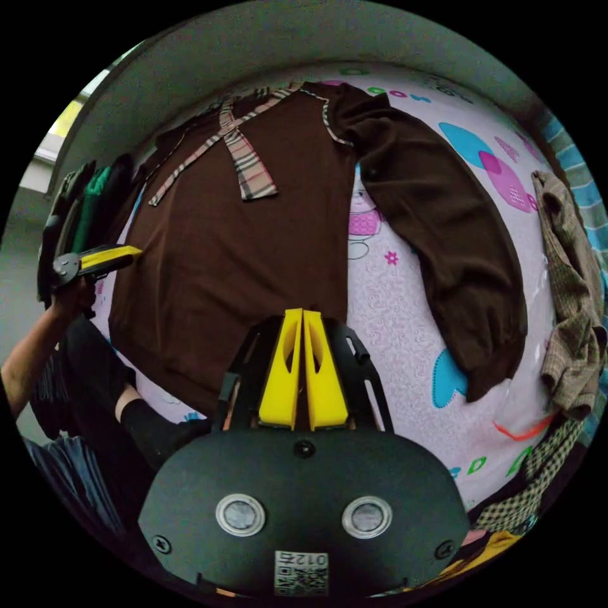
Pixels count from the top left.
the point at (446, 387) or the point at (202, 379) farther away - The point at (202, 379)
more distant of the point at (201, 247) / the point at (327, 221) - The point at (201, 247)
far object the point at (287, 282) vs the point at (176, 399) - The point at (176, 399)
